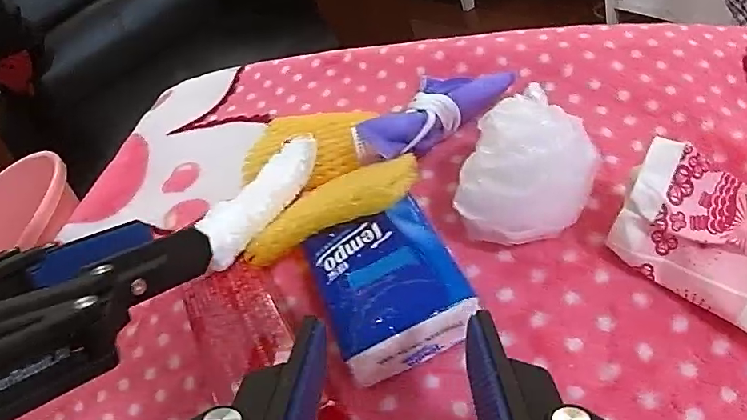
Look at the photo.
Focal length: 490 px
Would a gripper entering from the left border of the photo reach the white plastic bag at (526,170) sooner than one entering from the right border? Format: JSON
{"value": "no"}

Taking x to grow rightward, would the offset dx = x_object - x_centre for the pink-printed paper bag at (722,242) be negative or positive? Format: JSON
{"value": "positive"}

